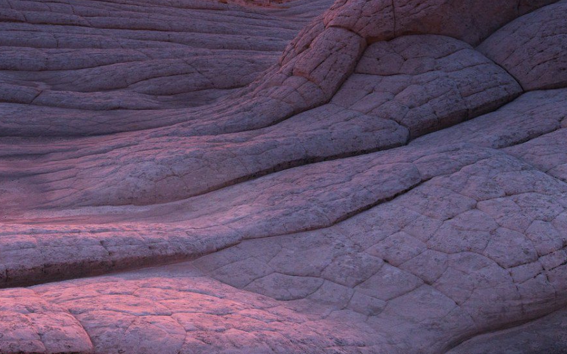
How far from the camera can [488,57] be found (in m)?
14.0

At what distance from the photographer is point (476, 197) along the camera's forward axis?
9528mm

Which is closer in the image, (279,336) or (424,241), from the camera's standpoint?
(279,336)

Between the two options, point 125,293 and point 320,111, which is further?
point 320,111

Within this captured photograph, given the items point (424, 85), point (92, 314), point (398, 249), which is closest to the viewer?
point (92, 314)

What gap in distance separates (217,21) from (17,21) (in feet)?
27.1

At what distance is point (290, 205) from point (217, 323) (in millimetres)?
3494

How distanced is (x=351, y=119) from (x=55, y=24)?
1474cm

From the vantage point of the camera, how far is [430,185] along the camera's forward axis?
994 cm

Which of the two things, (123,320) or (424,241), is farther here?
(424,241)

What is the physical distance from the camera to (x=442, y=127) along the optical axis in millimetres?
13001

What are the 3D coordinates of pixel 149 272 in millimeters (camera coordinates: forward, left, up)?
(8161, 1685, -1210)

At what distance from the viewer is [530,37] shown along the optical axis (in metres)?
13.7

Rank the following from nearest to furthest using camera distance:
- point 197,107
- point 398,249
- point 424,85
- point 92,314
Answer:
point 92,314 → point 398,249 → point 424,85 → point 197,107

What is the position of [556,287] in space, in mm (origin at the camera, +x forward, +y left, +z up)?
(8603, -3171, -1318)

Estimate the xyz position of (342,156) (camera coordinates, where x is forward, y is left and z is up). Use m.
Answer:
(12.42, -1.02, 0.37)

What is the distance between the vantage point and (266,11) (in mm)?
32053

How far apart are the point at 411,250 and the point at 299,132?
475cm

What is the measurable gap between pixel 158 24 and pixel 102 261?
737 inches

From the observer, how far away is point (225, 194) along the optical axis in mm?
11349

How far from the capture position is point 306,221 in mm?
9435

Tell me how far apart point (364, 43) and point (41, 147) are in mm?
7752

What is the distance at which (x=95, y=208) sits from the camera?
1102 cm
